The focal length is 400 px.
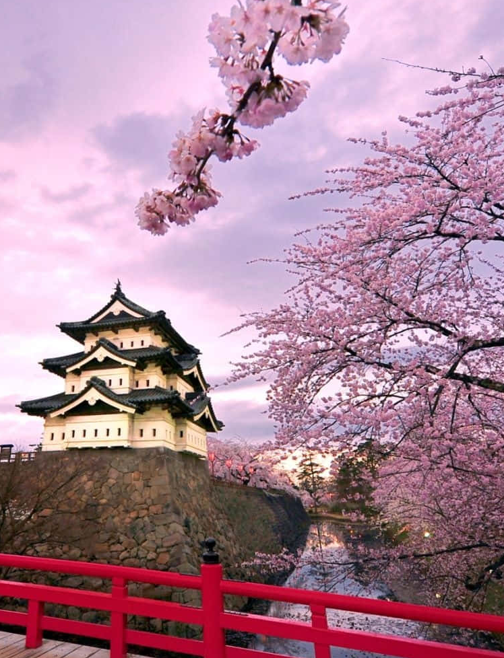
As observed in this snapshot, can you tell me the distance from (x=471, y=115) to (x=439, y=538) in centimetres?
906

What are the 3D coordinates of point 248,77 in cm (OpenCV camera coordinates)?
(-2, -111, 176)

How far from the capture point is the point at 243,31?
166 cm

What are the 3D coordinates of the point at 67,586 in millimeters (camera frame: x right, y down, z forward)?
(-5187, 7228, 11110)

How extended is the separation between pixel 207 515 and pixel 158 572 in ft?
44.5

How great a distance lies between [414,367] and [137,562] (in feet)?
34.8

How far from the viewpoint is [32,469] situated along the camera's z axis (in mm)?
13864

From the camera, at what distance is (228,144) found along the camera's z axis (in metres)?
2.08

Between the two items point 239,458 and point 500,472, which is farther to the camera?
point 239,458

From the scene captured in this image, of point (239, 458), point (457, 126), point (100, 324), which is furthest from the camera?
point (239, 458)

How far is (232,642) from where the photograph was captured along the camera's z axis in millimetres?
12130

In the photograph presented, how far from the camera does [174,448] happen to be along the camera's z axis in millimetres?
15342

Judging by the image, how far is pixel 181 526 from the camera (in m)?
12.6

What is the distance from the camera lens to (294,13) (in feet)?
5.20

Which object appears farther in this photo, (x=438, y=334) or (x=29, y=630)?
(x=438, y=334)

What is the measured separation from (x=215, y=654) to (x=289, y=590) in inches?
27.7

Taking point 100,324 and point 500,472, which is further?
point 100,324

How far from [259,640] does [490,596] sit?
702 centimetres

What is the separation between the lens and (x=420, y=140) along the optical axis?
222 inches

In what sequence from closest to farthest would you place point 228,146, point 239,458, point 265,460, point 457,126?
point 228,146 → point 457,126 → point 265,460 → point 239,458

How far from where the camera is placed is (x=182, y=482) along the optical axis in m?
14.5

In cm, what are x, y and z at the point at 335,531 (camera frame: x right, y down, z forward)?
(815, 1991, 3884)

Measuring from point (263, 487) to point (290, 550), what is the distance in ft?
29.4
